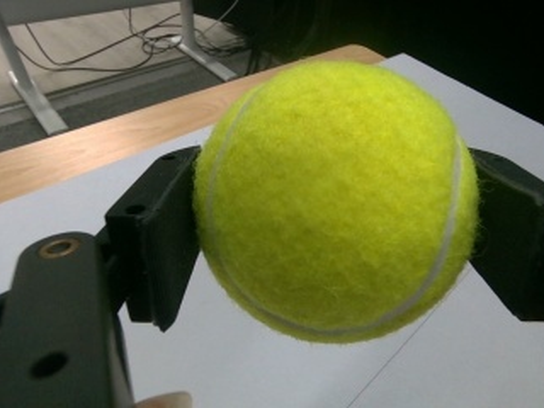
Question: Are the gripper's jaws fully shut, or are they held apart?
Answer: Held apart

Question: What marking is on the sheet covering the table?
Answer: A thin, dark straight line

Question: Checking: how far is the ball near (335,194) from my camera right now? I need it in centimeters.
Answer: Approx. 7.6 cm

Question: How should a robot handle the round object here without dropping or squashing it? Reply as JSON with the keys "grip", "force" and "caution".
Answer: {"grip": "hold it from opposite sides, across its middle", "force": "moderate, enough to stop it slipping without squashing it", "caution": "set it down gently, as it can roll or bounce away"}

